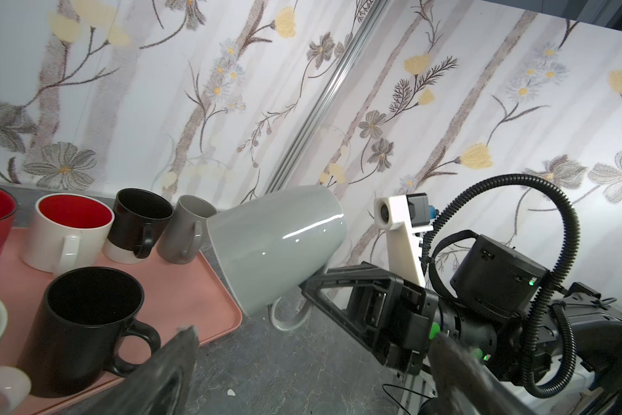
Q: With respect to the image's vertical axis, is the pink tray at column 189, row 299 displaced down or up from the grey mug at column 184, row 235?
1: down
2: up
A: 1
Q: Imagine the robot picked up the black mug at column 93, row 299 and placed it at the pink tray at column 189, row 299. Would it have moved the object closer to the camera or farther from the camera?
1: closer
2: farther
A: 2
Q: Taking the pink tray at column 189, row 299 as reference, does the black mug at column 93, row 299 lie to the right or left of it in the picture?
1: right
2: left
A: 2
